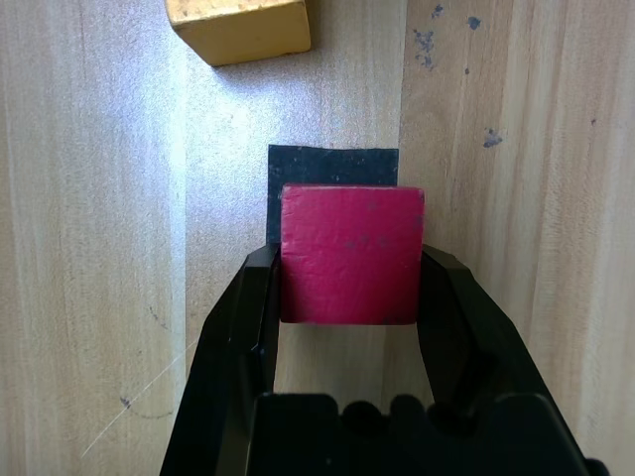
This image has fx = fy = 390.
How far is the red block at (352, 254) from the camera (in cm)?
10.7
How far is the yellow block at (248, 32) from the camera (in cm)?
12.1
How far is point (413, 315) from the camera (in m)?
0.111
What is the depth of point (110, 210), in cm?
15.3
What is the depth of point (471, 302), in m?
0.091
